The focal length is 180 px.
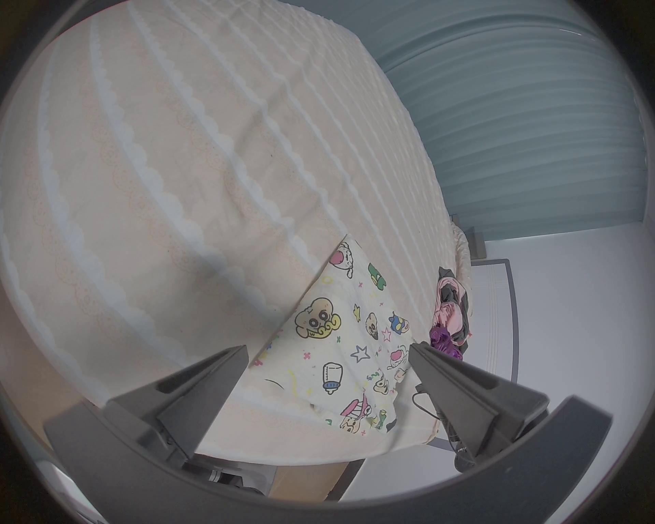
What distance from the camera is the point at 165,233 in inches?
4.22

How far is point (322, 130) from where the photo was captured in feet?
0.81

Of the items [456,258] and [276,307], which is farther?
[456,258]

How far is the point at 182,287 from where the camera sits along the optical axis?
0.11 m

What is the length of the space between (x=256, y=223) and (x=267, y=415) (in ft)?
0.65

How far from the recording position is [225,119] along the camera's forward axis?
140mm

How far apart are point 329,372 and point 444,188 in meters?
1.65

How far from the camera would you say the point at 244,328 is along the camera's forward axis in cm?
14.4

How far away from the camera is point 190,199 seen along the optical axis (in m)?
0.12

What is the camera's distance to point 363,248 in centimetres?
28.6

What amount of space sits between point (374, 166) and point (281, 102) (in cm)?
23.5

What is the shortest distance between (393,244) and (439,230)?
608 mm

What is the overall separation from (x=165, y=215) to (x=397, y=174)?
523 mm

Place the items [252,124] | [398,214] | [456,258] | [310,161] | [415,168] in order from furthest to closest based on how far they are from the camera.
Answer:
1. [456,258]
2. [415,168]
3. [398,214]
4. [310,161]
5. [252,124]

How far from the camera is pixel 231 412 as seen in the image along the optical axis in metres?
0.12

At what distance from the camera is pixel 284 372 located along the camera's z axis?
5.41 inches

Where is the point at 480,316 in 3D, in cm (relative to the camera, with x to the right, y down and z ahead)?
(115.1, 40.3, 102.2)

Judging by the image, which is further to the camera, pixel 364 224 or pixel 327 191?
pixel 364 224

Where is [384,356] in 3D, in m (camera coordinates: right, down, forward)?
(0.089, 0.142, 0.239)

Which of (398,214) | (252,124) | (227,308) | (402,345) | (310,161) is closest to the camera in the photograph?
(227,308)

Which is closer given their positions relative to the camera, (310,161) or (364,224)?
(310,161)

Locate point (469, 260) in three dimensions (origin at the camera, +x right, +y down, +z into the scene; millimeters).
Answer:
(1077, -9, 1106)

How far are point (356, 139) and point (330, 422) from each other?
467 mm
